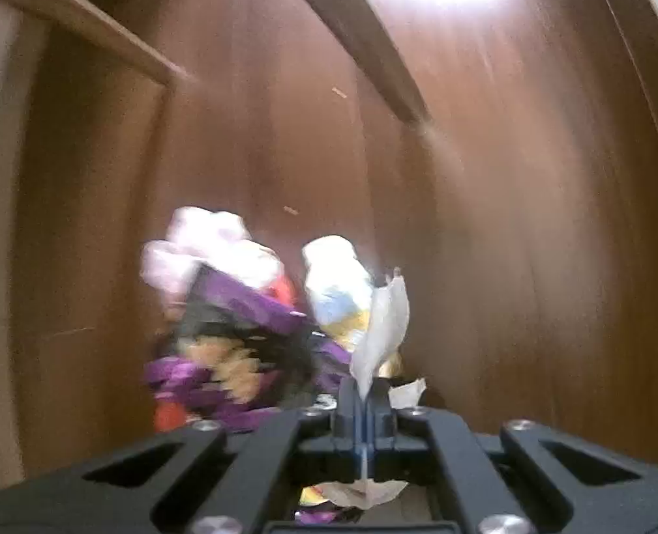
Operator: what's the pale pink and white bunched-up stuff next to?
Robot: a black and purple bundle
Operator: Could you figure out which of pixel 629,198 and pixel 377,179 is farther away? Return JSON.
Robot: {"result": "pixel 377,179"}
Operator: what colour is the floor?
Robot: the floor is brown.
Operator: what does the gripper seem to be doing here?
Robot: picking up a scrap of thin material
